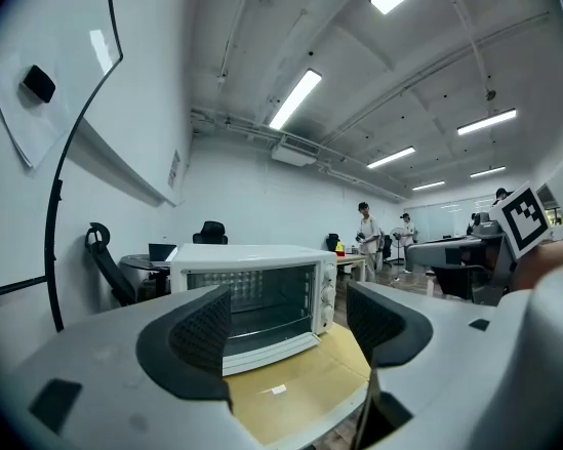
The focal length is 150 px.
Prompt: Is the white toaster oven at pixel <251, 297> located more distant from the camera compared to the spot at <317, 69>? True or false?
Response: false

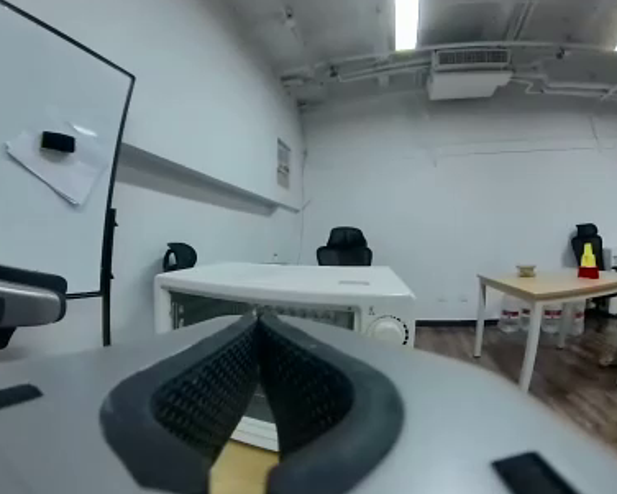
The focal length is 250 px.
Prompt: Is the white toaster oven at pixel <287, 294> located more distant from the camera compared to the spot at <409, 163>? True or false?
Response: false

